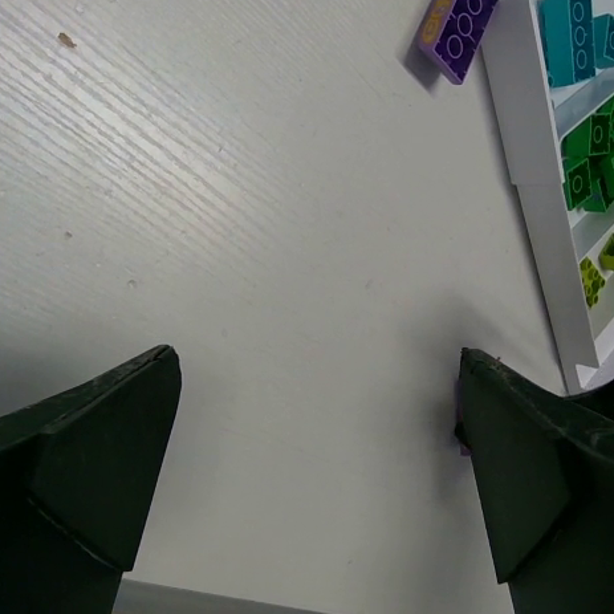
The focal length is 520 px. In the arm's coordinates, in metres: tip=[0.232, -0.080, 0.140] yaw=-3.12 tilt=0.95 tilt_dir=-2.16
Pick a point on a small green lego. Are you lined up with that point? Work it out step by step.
Small green lego: at (592, 279)
Where the gripper would land if it went straight down: (158, 303)
Gap right in the image: about 0.356 m
Gap up in the image: about -0.011 m, after correcting for the viewing angle (in raw pixels, the point is above the landing spot)
Image right, in the arm's axes = (cos(yaw), sin(yaw)) = (cos(-3.12), sin(-3.12)) = (-1.000, -0.022)
Image up, in the arm's axes = (-sin(yaw), cos(yaw)) = (0.022, -1.000)
Move = gap right * image right + gap up * image up = 0.356 * (-1.000, -0.022) + (-0.011) * (0.022, -1.000) = (-0.356, 0.003) m
Goal = tip + move = (0.232, -0.080) + (-0.356, 0.003) = (-0.124, -0.077) m
Length of the move = sqrt((-0.356)^2 + 0.003^2) = 0.356 m
Lined up (within 0.02 m)? 0.356 >= 0.02, so no
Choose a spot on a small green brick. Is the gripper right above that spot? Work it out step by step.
Small green brick: at (589, 139)
Where the gripper would land if it went straight down: (158, 303)
Gap right in the image: about 0.325 m
Gap up in the image: about 0.101 m
Image right, in the arm's axes = (cos(yaw), sin(yaw)) = (cos(-3.12), sin(-3.12)) = (-1.000, -0.022)
Image up, in the arm's axes = (-sin(yaw), cos(yaw)) = (0.022, -1.000)
Move = gap right * image right + gap up * image up = 0.325 * (-1.000, -0.022) + 0.101 * (0.022, -1.000) = (-0.323, -0.108) m
Goal = tip + move = (0.232, -0.080) + (-0.323, -0.108) = (-0.091, -0.188) m
Length of the move = sqrt((-0.323)^2 + (-0.108)^2) = 0.341 m
Lined up (within 0.02 m)? 0.341 >= 0.02, so no
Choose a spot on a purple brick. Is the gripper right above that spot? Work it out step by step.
Purple brick: at (456, 20)
Where the gripper would land if it went straight down: (158, 303)
Gap right in the image: about 0.174 m
Gap up in the image: about 0.157 m
Image right, in the arm's axes = (cos(yaw), sin(yaw)) = (cos(-3.12), sin(-3.12)) = (-1.000, -0.022)
Image up, in the arm's axes = (-sin(yaw), cos(yaw)) = (0.022, -1.000)
Move = gap right * image right + gap up * image up = 0.174 * (-1.000, -0.022) + 0.157 * (0.022, -1.000) = (-0.171, -0.161) m
Goal = tip + move = (0.232, -0.080) + (-0.171, -0.161) = (0.061, -0.241) m
Length of the move = sqrt((-0.171)^2 + (-0.161)^2) = 0.235 m
Lined up (within 0.02 m)? 0.235 >= 0.02, so no
